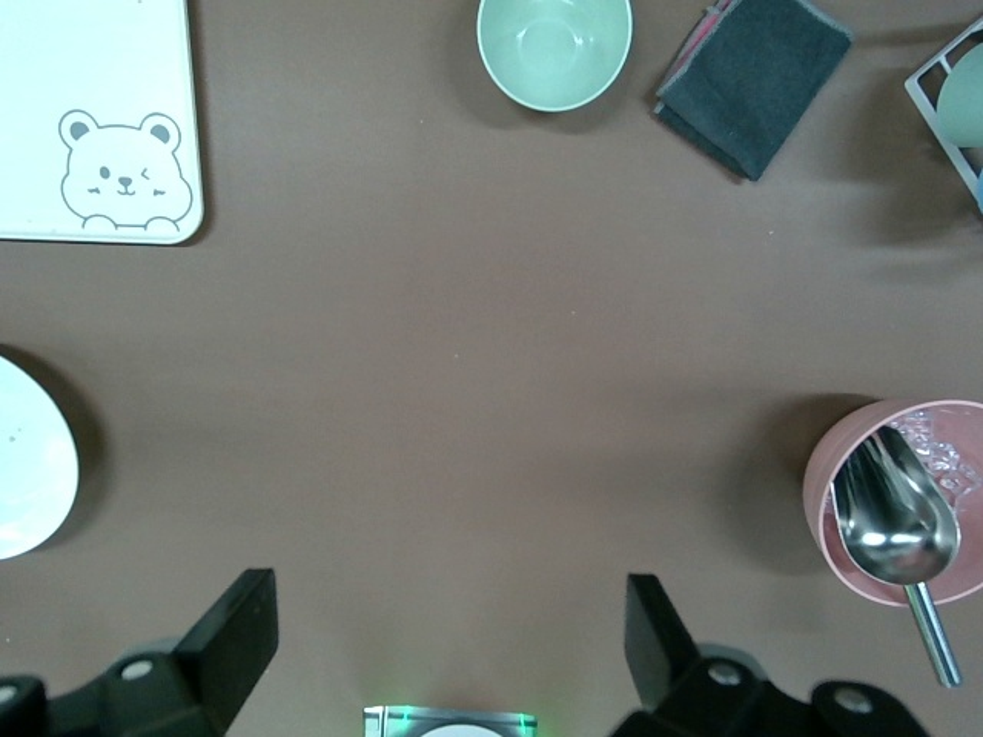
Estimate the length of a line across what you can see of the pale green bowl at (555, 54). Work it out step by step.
Real size ~ 11.5 cm
Edge pixels: (481, 56), (625, 56)
Size in pixels = 625 - 481 = 144 px
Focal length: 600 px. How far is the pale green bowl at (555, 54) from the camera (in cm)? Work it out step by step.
Distance = focal length * real size / size in pixels = 600 * 11.5 / 144 = 47.9 cm
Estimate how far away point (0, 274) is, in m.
0.549
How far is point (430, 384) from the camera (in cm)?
57.6
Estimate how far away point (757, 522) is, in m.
0.611
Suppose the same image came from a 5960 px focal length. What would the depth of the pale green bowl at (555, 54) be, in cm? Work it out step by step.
Distance = focal length * real size / size in pixels = 5960 * 11.5 / 144 = 476.0 cm
